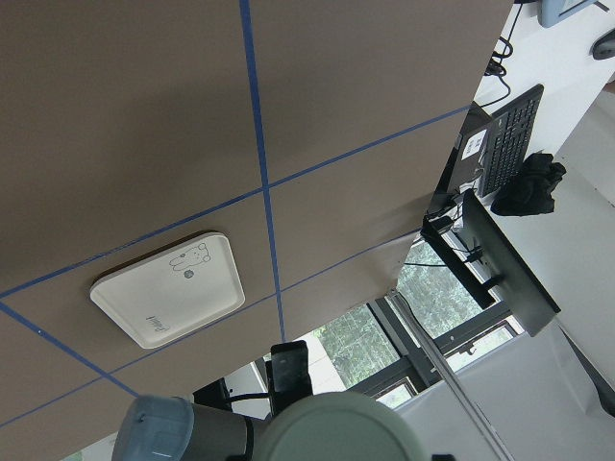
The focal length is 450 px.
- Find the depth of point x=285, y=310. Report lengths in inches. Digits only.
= 45
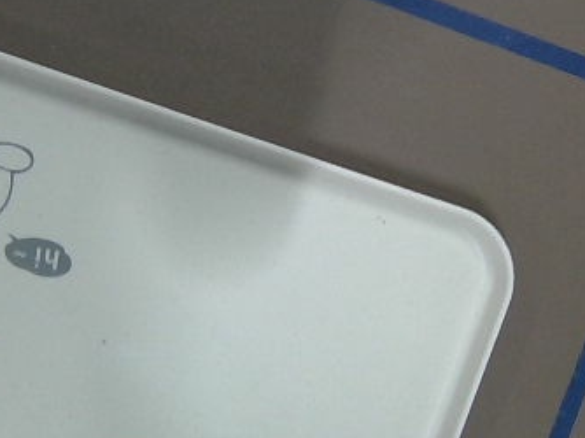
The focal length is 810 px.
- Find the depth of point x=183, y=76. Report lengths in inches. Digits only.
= 14
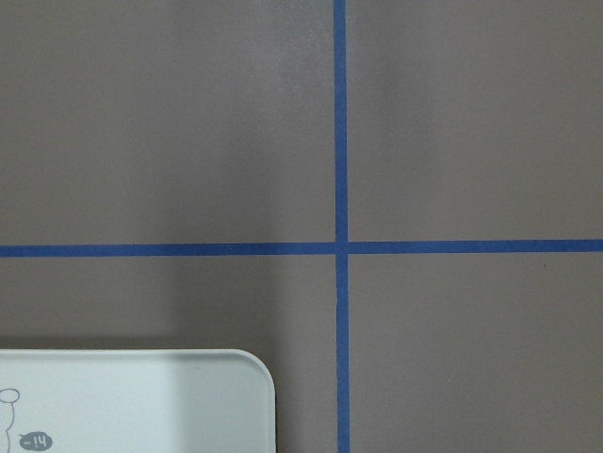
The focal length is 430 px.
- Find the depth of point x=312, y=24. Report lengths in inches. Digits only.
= 15
